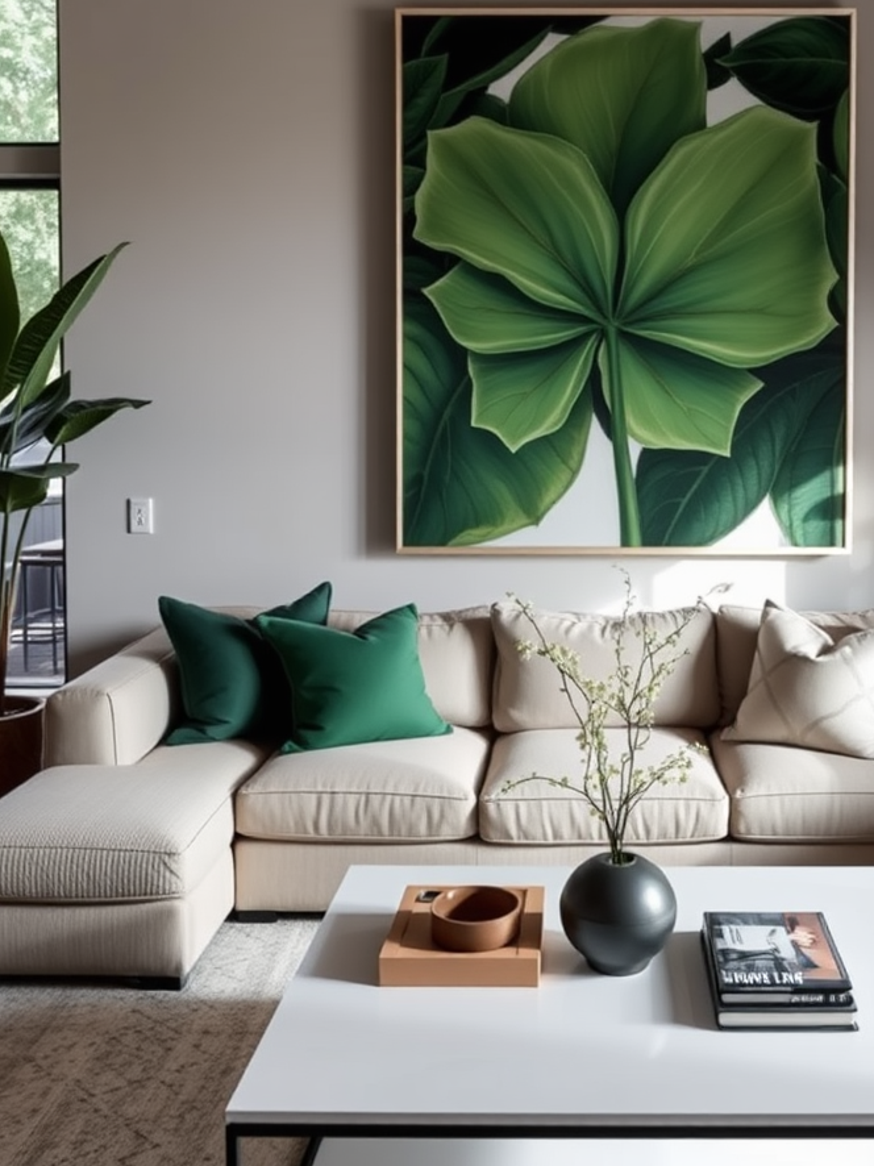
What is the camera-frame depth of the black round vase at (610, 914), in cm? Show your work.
Edge pixels: (622, 852), (622, 976)
Real size parallel to the image plane ~ 20.9 cm
Apparent size = 976 - 852 = 124 px
Focal length ~ 1560 px
Depth = focal length * real size / apparent size = 1560 * 20.9 / 124 = 262.9 cm
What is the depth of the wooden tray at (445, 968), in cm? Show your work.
Edge pixels: (383, 944), (542, 944)
Real size parallel to the image plane ~ 26.8 cm
Apparent size = 542 - 383 = 159 px
Depth = focal length * real size / apparent size = 1560 * 26.8 / 159 = 262.9 cm
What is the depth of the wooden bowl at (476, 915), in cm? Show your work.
Edge pixels: (430, 917), (522, 917)
Real size parallel to the image plane ~ 15.9 cm
Apparent size = 522 - 430 = 92 px
Depth = focal length * real size / apparent size = 1560 * 15.9 / 92 = 269.6 cm
